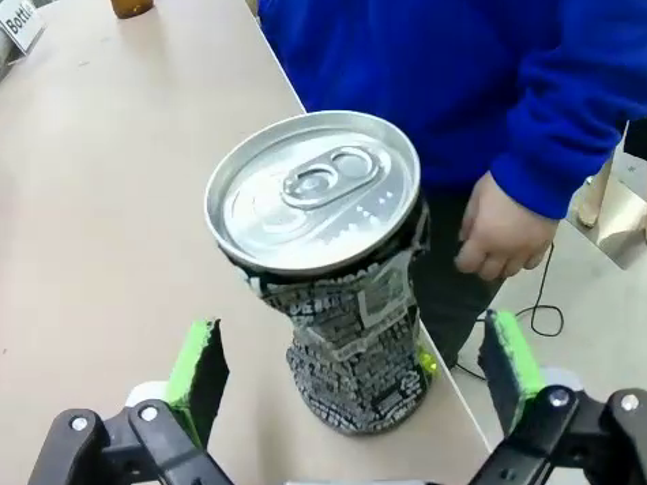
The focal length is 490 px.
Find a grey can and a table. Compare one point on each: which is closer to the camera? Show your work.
Grey can: pixel (333, 271), depth ~ 9.8 cm
Table: pixel (86, 190), depth ~ 30.5 cm
Depths: 9.8 < 30.5
Closer to the camera: grey can
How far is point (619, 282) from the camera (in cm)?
122.6
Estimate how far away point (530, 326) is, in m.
1.18
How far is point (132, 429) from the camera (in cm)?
9.1
